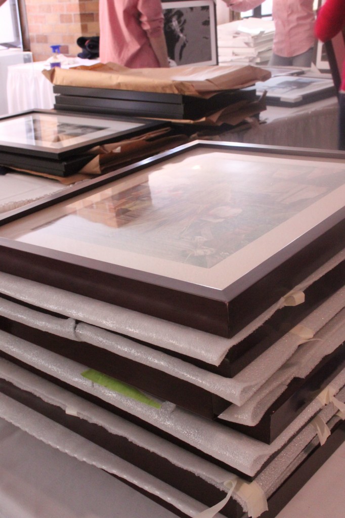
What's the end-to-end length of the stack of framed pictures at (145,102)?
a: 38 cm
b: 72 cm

b

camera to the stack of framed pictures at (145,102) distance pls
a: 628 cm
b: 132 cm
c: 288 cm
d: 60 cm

c

